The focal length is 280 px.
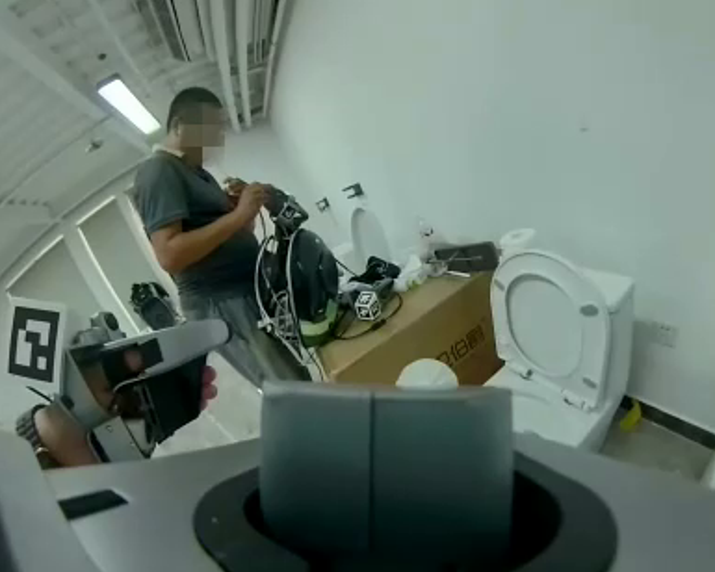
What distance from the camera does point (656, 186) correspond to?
40.9 centimetres

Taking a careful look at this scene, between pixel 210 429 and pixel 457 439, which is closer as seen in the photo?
pixel 457 439

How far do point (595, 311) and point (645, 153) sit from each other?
1.325ft

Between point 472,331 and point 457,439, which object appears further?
point 472,331

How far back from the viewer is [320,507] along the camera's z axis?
0.07 meters

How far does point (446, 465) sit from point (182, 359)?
0.751ft

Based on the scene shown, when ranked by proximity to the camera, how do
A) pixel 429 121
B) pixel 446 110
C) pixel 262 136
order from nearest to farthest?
pixel 446 110 < pixel 429 121 < pixel 262 136

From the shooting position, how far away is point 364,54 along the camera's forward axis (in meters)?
1.14

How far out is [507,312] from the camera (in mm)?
723

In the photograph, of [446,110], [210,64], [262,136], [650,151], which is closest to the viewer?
[650,151]

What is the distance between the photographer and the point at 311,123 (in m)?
2.18

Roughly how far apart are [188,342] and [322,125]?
2.17m

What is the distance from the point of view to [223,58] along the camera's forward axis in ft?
6.15

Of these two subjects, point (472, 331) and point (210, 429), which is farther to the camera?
point (210, 429)

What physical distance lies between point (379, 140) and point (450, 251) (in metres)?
0.77

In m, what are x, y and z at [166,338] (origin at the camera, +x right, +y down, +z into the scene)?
(-0.155, 0.041, 0.210)

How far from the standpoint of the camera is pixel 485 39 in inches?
24.27

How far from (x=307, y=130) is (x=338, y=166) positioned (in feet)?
1.94

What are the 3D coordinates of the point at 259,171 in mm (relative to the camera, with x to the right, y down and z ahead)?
(-1286, -1443, 3462)

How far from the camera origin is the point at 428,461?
65mm

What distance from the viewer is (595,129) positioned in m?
0.49

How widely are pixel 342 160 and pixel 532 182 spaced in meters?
1.51

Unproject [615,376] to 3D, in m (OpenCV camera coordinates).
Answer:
(0.635, 0.232, 0.502)
